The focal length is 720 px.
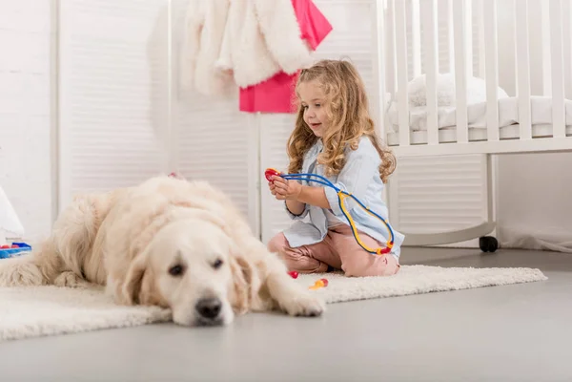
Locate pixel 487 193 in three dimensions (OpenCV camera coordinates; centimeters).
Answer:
(105, 1, 375)

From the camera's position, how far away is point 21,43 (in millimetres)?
3742

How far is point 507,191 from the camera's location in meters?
3.90

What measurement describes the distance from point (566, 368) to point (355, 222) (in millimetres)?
1275

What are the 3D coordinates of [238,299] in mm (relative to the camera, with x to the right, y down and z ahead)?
(-105, 241, 1596)

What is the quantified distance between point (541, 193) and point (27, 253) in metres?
2.60

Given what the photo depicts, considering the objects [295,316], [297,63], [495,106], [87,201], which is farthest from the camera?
[297,63]

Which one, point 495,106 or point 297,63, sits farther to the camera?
point 297,63

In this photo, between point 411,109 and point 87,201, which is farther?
point 411,109

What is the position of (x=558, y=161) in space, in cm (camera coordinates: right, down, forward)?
(140, -15, 370)

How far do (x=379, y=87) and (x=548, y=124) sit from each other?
726mm

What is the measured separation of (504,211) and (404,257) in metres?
1.01

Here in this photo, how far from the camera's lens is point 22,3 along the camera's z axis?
3.74 metres

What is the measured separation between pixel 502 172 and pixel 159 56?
2.05 m

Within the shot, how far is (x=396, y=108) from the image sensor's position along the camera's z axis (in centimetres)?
299

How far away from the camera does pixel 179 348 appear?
1.27 m

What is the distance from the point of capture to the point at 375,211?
2.39 m

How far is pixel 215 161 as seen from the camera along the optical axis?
4051 millimetres

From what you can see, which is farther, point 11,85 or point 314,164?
point 11,85

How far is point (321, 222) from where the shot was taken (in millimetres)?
2455

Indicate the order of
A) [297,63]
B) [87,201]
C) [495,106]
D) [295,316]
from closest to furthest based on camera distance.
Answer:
[295,316] < [87,201] < [495,106] < [297,63]

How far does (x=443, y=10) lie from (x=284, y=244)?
2.12 meters

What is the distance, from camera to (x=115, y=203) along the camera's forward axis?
6.63 ft
